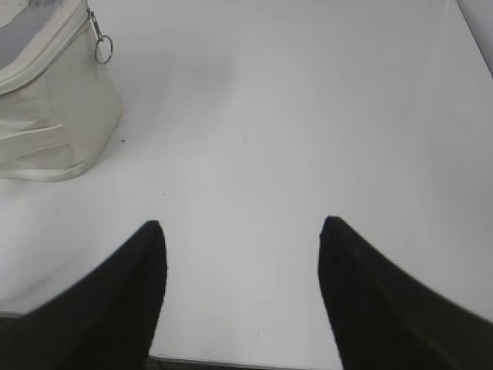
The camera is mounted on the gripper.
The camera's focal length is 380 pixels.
forward gripper travel left to the bag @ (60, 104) (inches) = 9.5
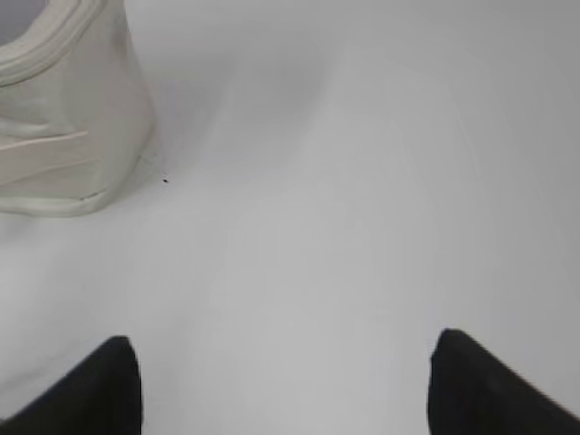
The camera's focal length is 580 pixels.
forward gripper travel left to the bag @ (34, 124) (inches) = 9.5
